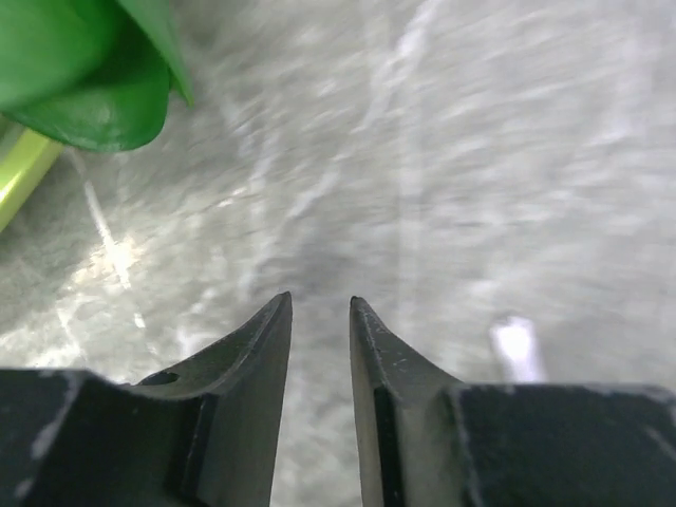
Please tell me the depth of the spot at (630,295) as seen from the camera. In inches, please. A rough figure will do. approximately 14 in
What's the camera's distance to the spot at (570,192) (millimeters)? approximately 339 mm
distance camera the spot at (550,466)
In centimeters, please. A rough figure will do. approximately 3 cm
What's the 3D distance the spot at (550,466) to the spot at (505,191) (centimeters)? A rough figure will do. approximately 32 cm
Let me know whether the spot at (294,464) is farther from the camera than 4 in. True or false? true
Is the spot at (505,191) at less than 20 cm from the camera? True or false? false
